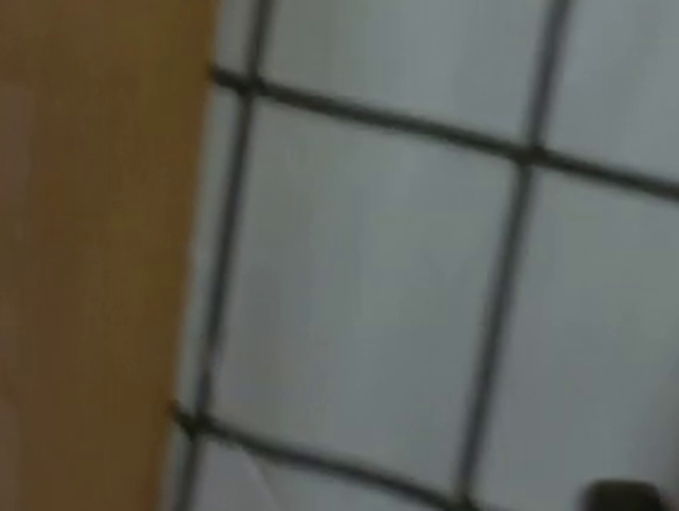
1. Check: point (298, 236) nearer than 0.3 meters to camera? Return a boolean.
true
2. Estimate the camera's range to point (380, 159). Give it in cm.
roughly 19.9 centimeters
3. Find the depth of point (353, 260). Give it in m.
roughly 0.203 meters
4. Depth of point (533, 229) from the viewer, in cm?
roughly 19.2 centimeters
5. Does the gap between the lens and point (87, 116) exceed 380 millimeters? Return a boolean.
false
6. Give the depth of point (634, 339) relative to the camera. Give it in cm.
roughly 18.9 centimeters
